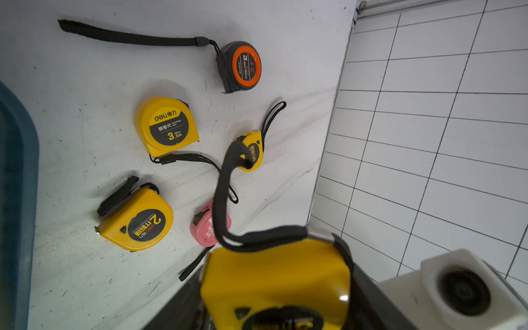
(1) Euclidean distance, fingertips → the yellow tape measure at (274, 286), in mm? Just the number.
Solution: 27
